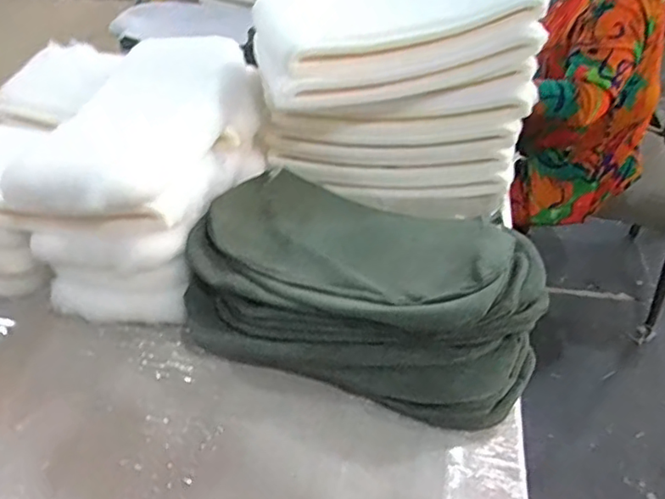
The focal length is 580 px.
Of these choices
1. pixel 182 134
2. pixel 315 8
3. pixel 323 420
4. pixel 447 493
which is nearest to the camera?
pixel 447 493

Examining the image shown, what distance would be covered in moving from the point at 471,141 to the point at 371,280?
40.3 centimetres

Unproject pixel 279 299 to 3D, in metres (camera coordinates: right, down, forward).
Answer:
(-0.072, 0.068, 0.792)

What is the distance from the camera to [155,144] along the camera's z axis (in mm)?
820

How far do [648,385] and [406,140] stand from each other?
117.0 cm

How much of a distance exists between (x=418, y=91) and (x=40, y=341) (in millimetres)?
733

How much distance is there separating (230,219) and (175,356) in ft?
0.720

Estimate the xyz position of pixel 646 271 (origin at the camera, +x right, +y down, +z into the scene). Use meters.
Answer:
(1.061, 0.076, 1.936)

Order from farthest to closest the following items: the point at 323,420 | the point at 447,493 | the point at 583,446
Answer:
the point at 583,446 > the point at 323,420 > the point at 447,493

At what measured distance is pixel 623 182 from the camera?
5.045 feet

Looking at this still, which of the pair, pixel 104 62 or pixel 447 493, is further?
pixel 104 62

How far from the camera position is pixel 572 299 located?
1.895 metres

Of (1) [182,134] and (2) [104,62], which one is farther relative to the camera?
(2) [104,62]

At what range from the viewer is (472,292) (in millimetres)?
730

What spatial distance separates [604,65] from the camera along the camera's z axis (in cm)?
122.4

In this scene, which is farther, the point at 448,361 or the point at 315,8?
the point at 315,8

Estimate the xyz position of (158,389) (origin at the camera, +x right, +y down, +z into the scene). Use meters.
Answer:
(-0.244, 0.196, 0.815)

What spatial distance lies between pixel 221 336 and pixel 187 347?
0.299 feet

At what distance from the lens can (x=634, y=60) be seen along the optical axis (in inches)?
50.39

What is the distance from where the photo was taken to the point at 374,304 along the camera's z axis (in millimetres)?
760

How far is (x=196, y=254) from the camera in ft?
2.744

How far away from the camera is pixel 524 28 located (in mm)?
943

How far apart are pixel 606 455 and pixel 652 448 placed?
0.117 metres
